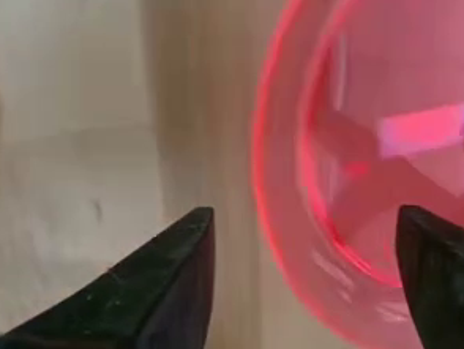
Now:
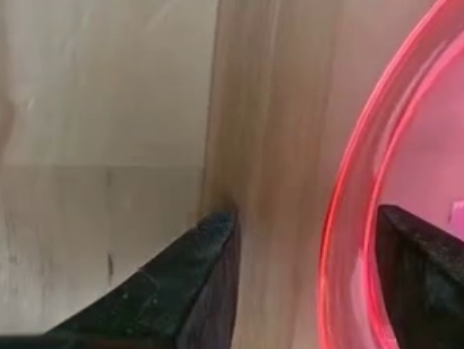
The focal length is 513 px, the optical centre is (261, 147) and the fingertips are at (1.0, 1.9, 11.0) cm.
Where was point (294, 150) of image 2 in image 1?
[227, 94]
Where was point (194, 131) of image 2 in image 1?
[137, 95]
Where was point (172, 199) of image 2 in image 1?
[132, 149]
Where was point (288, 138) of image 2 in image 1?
[219, 86]
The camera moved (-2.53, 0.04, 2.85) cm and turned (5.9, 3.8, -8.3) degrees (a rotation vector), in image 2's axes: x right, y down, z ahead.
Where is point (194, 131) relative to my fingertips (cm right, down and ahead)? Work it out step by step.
In image 1: (137, 95)
Lens distortion: small
With the camera's turn undone = (137, 95) rotated by (-5.9, -3.8, 8.3) degrees = (107, 127)
Shift in x = 107 - 194 = -87 px
Pixels from centre = 107 - 261 = -154 px
Depth = (focal length × move right - pixels from centre × move ahead) / shift = (513 × (-2.53) - (-154) × 2.85) / (-87) = (-1297.89 - (-438.9)) / (-87) = -858.99 / (-87) = 9.9 cm
Right of the camera = (x - centre x) × depth / focal length = (194 - 261) × 9.9 / 513 = -1.3 cm
Down from the camera = (y - centre y) × depth / focal length = (131 - 147) × 9.9 / 513 = -0.3 cm
Offset = (right, down, depth) - fingertips = (-1.3, -0.3, 9.9) - (1.0, 1.9, 11.0) = (-2.3, -2.2, -1.1) cm
Would closing now pinch that exact spot? no
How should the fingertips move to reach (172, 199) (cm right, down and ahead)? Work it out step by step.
In image 1: (132, 149)
Lens distortion: small
With the camera's turn undone = (132, 149) rotated by (-5.9, -3.8, 8.3) degrees = (92, 181)
Shift in x = 92 - 172 = -80 px
Pixels from centre = 92 - 261 = -169 px
Depth = (focal length × move right - pixels from centre × move ahead) / shift = (513 × (-2.53) - (-169) × 2.85) / (-80) = (-1297.89 - (-481.65)) / (-80) = -816.24 / (-80) = 10.2 cm
Right of the camera = (x - centre x) × depth / focal length = (172 - 261) × 10.2 / 513 = -1.8 cm
Down from the camera = (y - centre y) × depth / focal length = (199 - 147) × 10.2 / 513 = 1.0 cm
Offset = (right, down, depth) - fingertips = (-1.8, 1.0, 10.2) - (1.0, 1.9, 11.0) = (-2.8, -0.9, -0.8) cm
Would closing now pinch that exact spot? maybe
